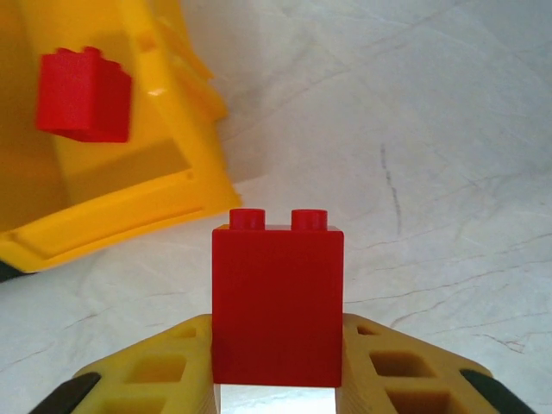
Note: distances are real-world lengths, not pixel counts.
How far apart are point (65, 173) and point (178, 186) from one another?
0.10 meters

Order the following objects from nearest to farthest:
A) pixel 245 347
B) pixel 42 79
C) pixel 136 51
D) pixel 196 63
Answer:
pixel 245 347 < pixel 136 51 < pixel 196 63 < pixel 42 79

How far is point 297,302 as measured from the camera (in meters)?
0.08

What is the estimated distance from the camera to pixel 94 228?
15.8cm

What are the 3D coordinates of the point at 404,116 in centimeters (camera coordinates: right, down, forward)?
(6.6, -4.6, 16.8)

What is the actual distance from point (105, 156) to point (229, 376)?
0.534 ft

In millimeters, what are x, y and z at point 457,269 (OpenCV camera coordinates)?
(89, 30, 162)

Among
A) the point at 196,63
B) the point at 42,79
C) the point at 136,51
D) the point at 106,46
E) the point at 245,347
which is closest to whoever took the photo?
the point at 245,347

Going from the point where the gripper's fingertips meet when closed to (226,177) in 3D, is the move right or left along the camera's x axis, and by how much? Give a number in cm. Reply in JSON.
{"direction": "left", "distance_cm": 2.1}

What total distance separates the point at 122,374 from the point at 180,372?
0.040 feet

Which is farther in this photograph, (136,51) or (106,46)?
(106,46)

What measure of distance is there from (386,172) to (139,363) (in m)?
0.14

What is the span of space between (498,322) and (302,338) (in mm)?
130

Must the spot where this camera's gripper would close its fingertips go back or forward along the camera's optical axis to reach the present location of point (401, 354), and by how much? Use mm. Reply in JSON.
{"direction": "back", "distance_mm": 23}

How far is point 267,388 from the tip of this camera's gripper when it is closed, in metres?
0.11

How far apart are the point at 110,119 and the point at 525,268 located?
219 millimetres

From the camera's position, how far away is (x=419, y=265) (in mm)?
166

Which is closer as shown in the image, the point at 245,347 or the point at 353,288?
the point at 245,347

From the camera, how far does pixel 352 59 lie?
0.569ft

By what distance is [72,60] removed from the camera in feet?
0.55

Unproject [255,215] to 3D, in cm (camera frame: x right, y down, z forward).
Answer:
(-0.4, 0.2, 8.5)

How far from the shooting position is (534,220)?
0.16 metres

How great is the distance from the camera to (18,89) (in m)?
0.19

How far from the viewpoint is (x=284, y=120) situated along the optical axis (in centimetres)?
18.0

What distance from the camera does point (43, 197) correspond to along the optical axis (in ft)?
0.60

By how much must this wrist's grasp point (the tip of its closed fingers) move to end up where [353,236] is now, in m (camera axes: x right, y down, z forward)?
(0.040, -0.020, 0.080)
